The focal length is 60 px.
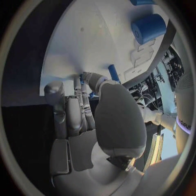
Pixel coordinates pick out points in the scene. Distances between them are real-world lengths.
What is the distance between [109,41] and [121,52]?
4.5 centimetres

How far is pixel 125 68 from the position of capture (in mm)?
174

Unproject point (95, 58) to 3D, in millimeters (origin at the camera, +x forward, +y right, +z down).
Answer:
(95, -2, -61)

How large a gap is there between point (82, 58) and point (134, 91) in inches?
65.47

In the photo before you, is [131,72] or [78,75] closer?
[78,75]

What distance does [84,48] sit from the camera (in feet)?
0.23

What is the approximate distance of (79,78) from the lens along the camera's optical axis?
11.9cm

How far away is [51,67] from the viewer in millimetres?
66

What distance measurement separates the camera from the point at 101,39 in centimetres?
6.7

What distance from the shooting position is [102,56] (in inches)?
3.85

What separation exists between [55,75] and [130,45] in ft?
0.55

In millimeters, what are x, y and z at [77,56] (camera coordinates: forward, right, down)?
(76, -31, -53)

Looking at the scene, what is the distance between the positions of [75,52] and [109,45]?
0.201ft

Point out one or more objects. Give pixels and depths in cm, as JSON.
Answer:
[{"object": "single peg", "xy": [113, 72], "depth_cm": 11.6}]

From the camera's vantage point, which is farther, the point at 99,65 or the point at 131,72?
the point at 131,72

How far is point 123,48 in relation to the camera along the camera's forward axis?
3.70 inches

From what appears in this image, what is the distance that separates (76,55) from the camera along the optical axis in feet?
0.24
